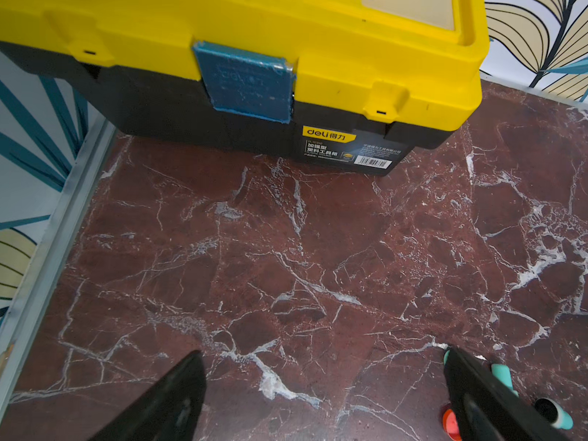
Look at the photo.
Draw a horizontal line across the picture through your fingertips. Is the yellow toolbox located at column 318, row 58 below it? No
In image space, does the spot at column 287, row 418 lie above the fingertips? No
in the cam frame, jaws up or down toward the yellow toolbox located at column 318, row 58 Up
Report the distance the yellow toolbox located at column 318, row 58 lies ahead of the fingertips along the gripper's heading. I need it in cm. 14 cm
